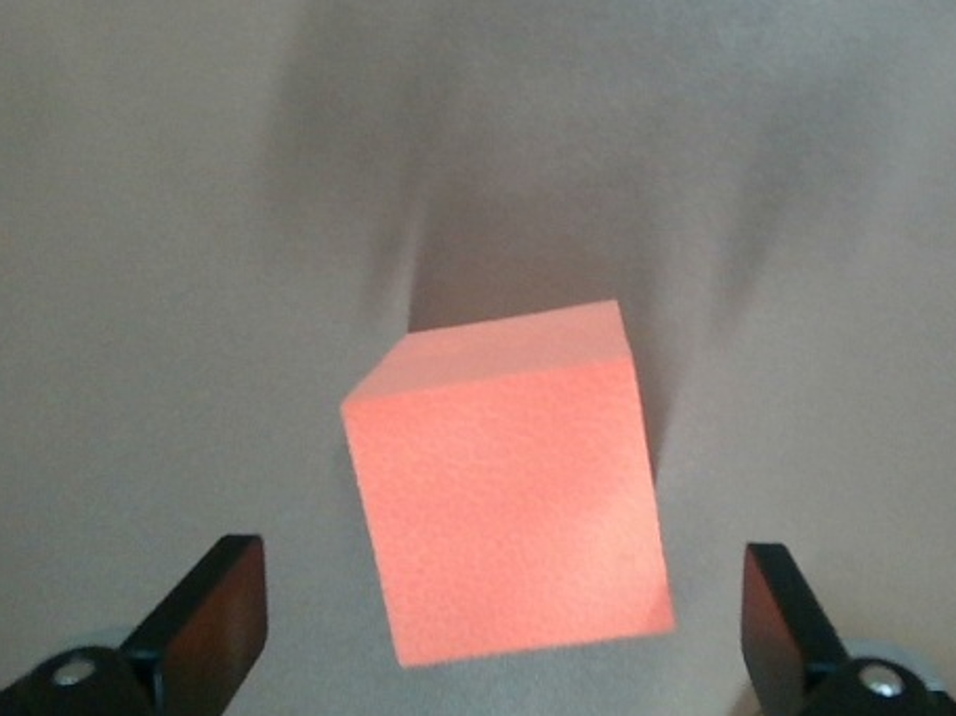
| wrist-cam end effector alignment to the orange-red block at x=511, y=488 (inches) | 0.0 to the right, 0.7 up |
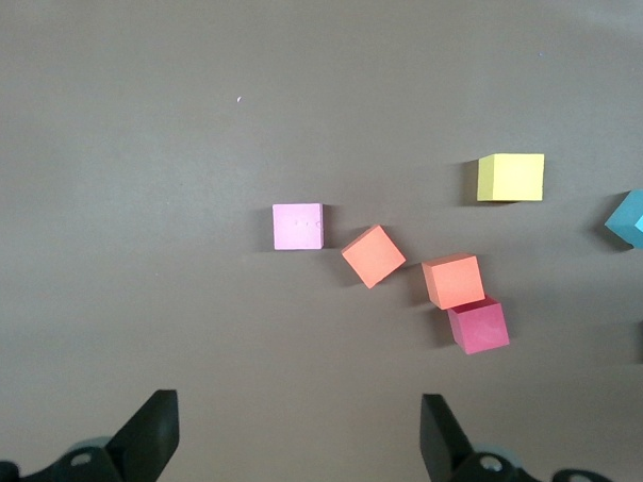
| wrist-cam end effector alignment to the pink block at x=299, y=226 (inches) | 1.0 to the left, 2.9 up |
